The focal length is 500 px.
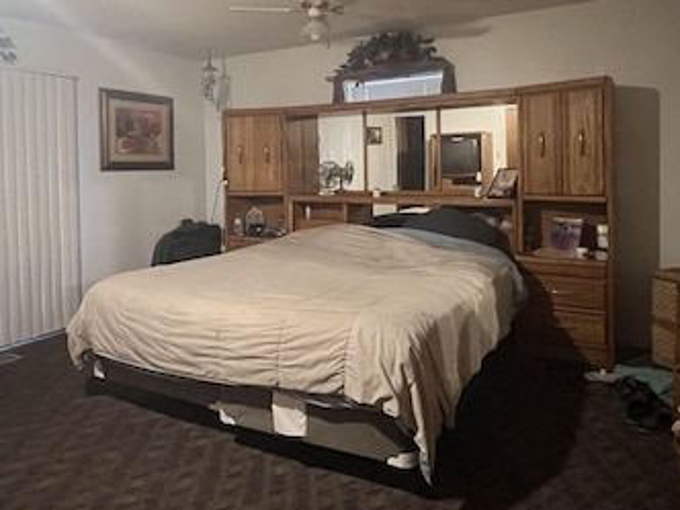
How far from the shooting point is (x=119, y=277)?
287cm

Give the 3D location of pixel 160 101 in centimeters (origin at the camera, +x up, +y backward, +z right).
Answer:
(156, -483, -178)

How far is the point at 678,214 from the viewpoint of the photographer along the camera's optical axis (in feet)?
11.1

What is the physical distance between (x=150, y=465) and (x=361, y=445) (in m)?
0.97

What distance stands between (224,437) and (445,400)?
118 centimetres

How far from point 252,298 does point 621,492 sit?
1.71 meters

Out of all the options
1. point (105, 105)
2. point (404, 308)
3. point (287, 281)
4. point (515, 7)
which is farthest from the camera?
point (105, 105)

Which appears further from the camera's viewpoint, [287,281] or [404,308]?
[287,281]

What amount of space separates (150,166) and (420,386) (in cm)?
384

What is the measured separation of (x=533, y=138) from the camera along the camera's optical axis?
3403 mm

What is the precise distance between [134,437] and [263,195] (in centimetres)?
261

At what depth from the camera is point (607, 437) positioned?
2.54 metres

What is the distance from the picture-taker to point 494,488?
86.6 inches

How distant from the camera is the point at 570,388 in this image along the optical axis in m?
3.08

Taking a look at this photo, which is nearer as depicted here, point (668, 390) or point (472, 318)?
point (472, 318)

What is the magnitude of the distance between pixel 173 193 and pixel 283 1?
102 inches

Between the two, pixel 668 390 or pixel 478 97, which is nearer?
pixel 668 390

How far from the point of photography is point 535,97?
3.36 metres

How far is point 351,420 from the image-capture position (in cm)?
221

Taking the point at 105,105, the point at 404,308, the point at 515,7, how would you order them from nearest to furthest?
the point at 404,308 → the point at 515,7 → the point at 105,105

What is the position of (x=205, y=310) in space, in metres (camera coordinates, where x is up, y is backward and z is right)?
(-0.23, -2.38, -0.62)

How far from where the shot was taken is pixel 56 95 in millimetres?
3947

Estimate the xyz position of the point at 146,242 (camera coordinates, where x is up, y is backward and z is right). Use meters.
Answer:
(0.16, -4.94, -1.88)
